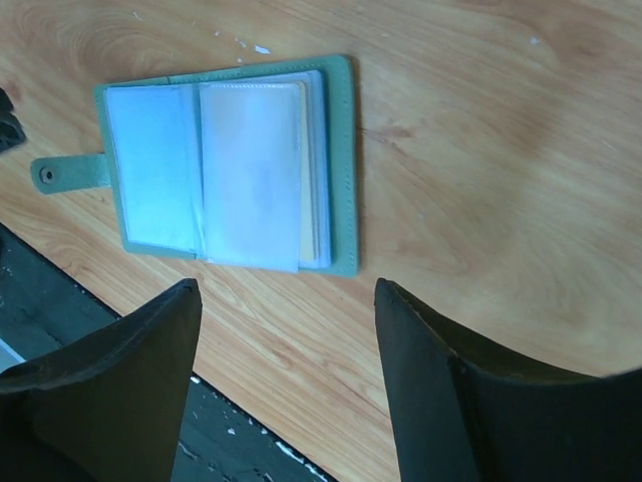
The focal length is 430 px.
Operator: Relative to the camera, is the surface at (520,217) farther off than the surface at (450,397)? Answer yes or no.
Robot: Yes
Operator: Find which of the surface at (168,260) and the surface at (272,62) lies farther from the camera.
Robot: Farther: the surface at (168,260)
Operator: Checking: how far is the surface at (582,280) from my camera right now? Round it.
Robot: Somewhere near 18 centimeters.
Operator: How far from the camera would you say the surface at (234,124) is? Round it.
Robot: 21 centimeters or so.
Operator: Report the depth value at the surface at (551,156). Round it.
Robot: 17 centimeters, roughly.
